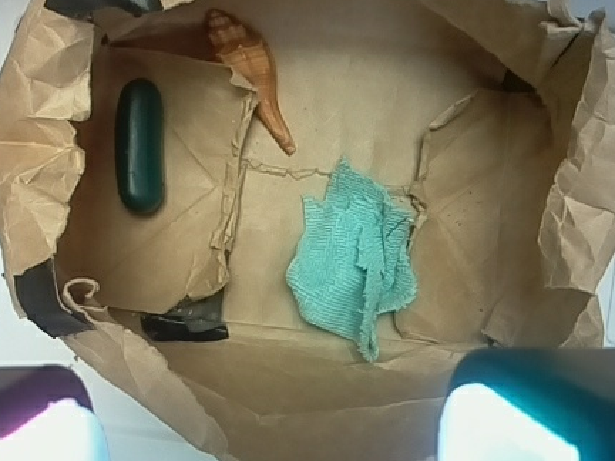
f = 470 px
1. Which one is closer up, point (x=534, y=9) or point (x=330, y=391)?
point (x=534, y=9)
2. Range to point (x=363, y=299)?
25.5 cm
3. How far from the camera would you say point (x=144, y=202) is?
24.6 cm
4. Taking depth into account, what's the distance between point (x=101, y=262) and point (x=432, y=138)?
20.1 cm
5. Find the depth of point (x=101, y=262).
25.8 cm
